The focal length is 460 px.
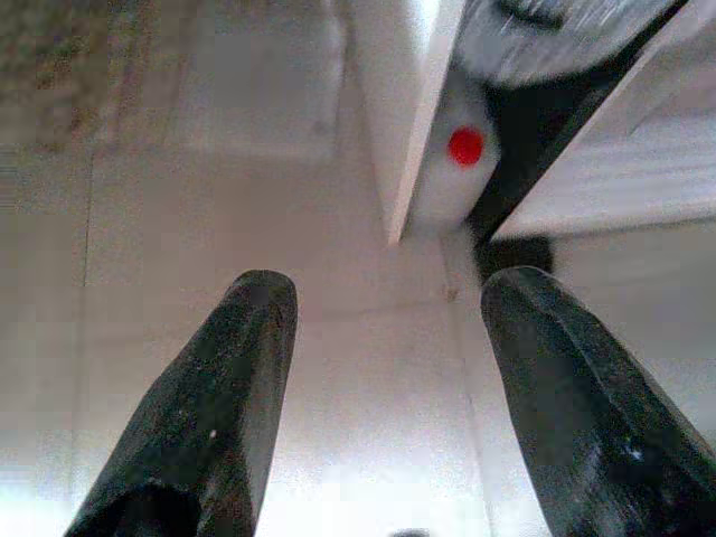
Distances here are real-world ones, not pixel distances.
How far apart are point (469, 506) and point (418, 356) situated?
213mm

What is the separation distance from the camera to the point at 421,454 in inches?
25.26

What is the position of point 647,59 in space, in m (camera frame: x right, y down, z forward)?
(0.207, -0.151, 0.328)

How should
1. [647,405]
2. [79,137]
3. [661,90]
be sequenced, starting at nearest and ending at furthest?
[647,405]
[661,90]
[79,137]

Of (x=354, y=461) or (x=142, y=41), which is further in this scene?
(x=142, y=41)

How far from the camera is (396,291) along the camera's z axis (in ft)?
2.319

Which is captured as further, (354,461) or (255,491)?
(354,461)

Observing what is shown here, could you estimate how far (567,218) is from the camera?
2.257 feet

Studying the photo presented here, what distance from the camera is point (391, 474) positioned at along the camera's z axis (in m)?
0.631

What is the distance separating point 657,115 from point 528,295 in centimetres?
77.6

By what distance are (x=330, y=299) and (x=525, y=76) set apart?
1.511 feet

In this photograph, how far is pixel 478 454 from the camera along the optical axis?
2.119 ft

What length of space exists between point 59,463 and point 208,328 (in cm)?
69.3

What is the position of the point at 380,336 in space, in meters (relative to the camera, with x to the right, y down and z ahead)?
(0.029, 0.101, 0.688)

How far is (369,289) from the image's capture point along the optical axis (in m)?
0.705

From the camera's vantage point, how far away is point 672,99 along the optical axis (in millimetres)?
658

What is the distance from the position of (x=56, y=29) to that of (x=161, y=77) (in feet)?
0.771

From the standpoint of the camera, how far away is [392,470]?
63.3 centimetres

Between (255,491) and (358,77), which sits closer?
(255,491)

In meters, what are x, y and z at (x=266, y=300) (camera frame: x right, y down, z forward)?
(-0.017, 0.006, 0.084)

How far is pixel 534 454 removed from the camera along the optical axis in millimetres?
78

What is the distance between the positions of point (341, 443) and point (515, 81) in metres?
0.515

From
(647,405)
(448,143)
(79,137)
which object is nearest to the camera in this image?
(647,405)
